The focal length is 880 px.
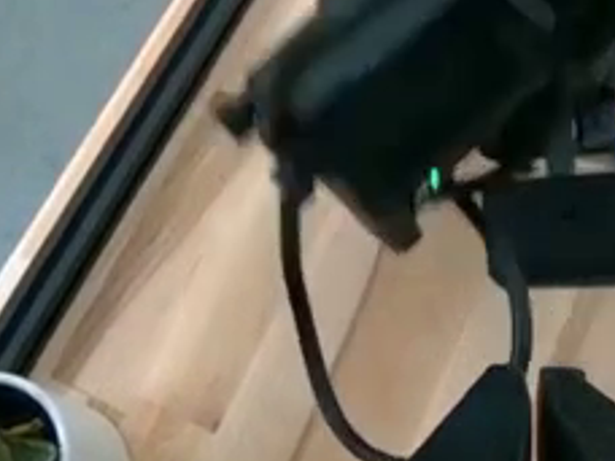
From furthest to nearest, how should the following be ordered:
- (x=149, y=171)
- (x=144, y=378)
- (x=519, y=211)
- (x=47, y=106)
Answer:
(x=47, y=106) > (x=149, y=171) > (x=144, y=378) > (x=519, y=211)

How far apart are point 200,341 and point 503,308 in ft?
0.490

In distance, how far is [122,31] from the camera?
1518mm

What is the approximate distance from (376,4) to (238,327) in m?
0.263

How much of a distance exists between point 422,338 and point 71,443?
0.164 metres

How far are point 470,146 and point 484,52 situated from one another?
0.025 meters

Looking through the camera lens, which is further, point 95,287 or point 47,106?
point 47,106

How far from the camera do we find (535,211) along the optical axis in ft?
1.039

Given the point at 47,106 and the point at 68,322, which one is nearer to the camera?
the point at 68,322

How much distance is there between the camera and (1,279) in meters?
0.469

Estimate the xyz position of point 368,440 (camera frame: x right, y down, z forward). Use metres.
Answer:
(0.029, 0.099, 0.411)

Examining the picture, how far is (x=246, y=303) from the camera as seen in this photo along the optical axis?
0.445 m

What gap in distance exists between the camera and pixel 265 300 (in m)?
0.444

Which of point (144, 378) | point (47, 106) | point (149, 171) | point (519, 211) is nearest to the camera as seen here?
point (519, 211)

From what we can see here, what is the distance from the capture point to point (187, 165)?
1.559 feet

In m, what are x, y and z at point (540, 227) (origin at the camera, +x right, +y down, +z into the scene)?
(0.087, -0.001, 0.317)

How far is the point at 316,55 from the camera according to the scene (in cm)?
20.2

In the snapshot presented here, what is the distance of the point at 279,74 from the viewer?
0.675 feet

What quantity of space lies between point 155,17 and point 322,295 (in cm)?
116.9

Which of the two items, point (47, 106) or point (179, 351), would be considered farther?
point (47, 106)

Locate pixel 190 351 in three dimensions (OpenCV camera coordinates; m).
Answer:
(-0.055, 0.059, 0.440)

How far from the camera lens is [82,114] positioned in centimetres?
147.0

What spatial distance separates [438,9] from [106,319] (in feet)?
0.975
